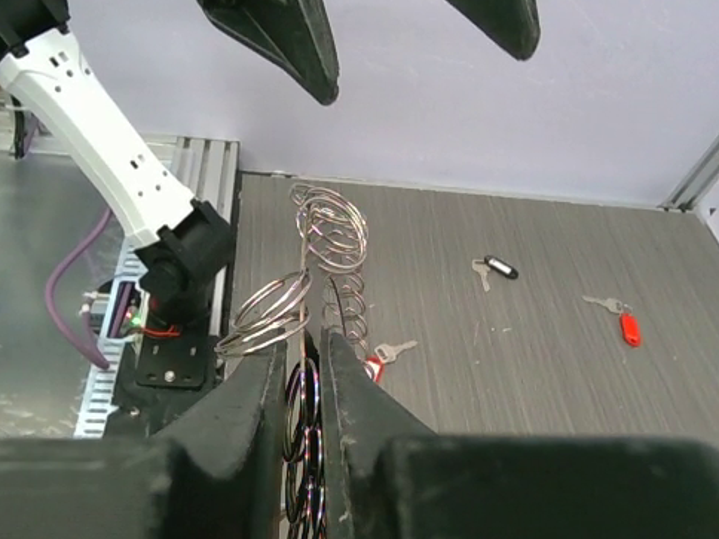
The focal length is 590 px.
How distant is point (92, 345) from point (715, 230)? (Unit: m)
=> 0.902 metres.
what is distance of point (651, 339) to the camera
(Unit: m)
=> 0.758 metres.
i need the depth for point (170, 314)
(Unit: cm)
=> 59.1 centimetres.
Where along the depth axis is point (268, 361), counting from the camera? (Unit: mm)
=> 116 millimetres.
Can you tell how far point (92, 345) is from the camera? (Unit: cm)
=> 59.9 centimetres.
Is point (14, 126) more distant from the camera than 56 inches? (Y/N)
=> N.
